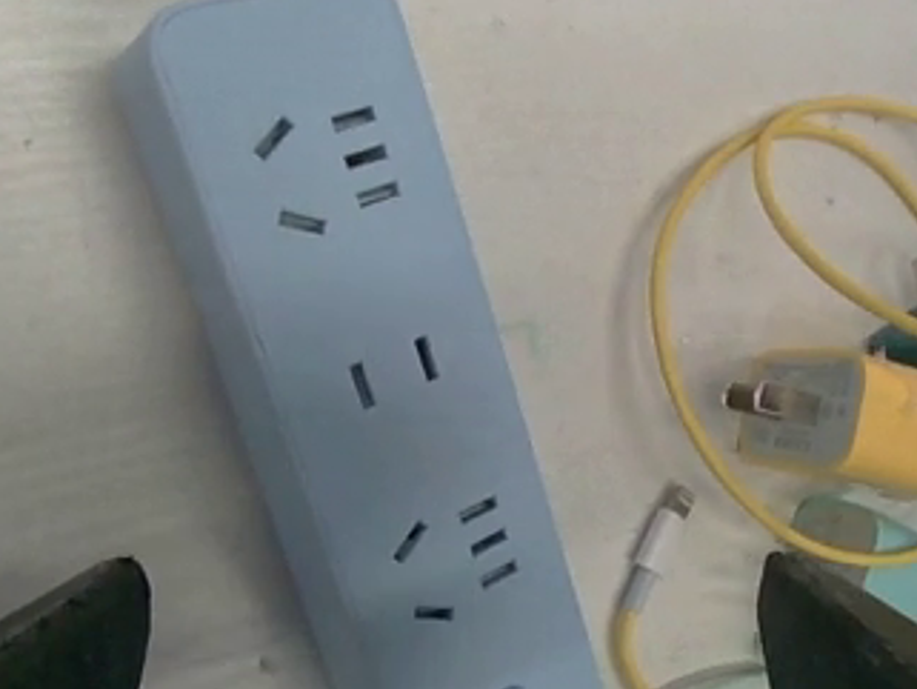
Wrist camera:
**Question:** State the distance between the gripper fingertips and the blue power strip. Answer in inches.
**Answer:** I'd put it at 1.7 inches.

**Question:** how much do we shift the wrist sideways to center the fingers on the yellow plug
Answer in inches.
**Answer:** Estimate: 3.3 inches right.

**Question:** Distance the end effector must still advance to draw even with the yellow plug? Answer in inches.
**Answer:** 2.6 inches from the fingertips.

